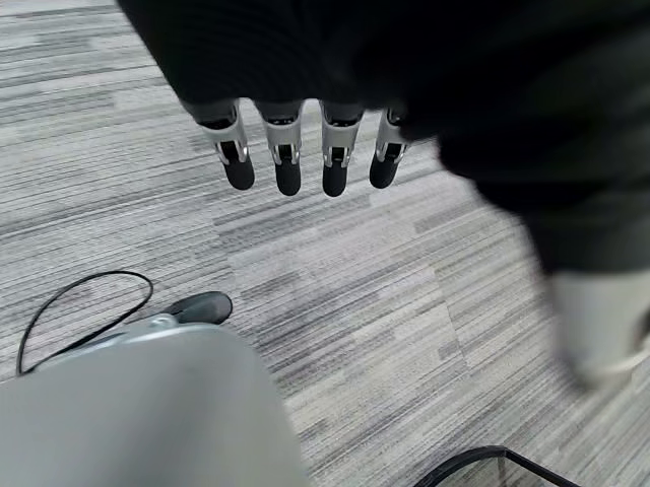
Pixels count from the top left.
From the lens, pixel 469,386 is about 81.3 centimetres away.
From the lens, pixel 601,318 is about 13.6 centimetres away.
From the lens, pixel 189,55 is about 7.0 centimetres away.
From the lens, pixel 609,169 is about 8.4 centimetres away.
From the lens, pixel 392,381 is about 73.4 centimetres away.
